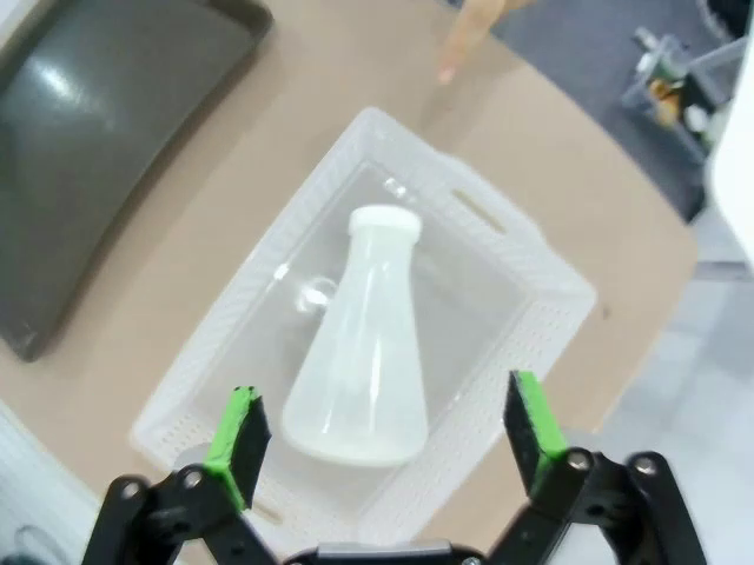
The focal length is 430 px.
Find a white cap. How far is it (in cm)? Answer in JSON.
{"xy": [381, 214], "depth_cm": 28.7}
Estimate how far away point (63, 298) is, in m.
0.31
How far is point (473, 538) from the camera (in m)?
0.36
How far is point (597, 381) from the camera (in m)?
0.37
